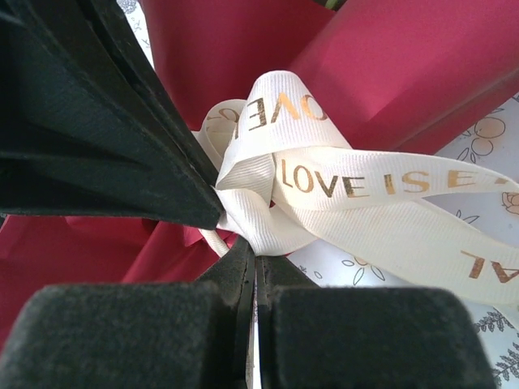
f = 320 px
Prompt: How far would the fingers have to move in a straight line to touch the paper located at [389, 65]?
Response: 88 millimeters

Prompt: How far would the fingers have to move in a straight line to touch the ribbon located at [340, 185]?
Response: 61 millimeters

